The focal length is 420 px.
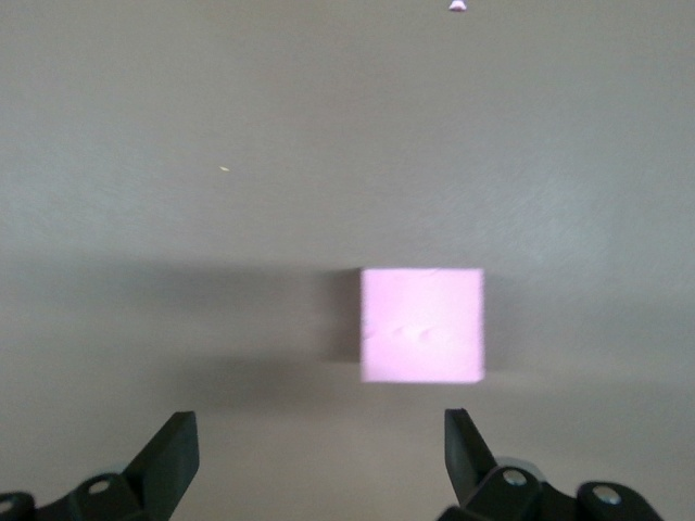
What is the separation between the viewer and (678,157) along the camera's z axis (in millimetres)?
272

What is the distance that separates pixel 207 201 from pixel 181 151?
3.8 cm

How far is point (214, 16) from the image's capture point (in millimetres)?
280

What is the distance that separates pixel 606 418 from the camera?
0.276 meters

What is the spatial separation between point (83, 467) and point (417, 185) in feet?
0.983

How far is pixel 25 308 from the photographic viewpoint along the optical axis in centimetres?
28.7

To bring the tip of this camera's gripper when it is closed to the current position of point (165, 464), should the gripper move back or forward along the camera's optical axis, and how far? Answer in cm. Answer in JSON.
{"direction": "back", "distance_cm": 4.1}

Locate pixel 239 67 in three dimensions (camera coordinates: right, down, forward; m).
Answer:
(-0.074, -0.130, 0.280)

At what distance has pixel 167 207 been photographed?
0.283 metres

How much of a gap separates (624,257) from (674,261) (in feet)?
0.106

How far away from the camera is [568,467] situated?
10.90 inches

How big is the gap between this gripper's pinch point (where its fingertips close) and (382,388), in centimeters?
12.3

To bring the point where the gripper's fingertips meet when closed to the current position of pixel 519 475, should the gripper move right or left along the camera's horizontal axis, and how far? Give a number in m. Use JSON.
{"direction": "right", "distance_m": 0.053}

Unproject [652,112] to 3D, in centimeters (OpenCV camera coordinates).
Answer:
(19.7, -9.8, 27.2)

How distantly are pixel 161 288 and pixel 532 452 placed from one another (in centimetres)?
27.2

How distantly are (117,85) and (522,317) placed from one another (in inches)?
12.35

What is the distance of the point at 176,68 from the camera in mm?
281

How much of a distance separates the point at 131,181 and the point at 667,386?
1.254ft

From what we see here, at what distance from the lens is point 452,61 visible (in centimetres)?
27.5

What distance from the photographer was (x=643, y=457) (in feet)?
0.903

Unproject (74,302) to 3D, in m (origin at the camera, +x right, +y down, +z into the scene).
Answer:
(-0.189, 0.027, 0.286)

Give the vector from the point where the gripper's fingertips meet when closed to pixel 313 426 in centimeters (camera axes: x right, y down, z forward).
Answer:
(-1.4, 5.0, 11.8)
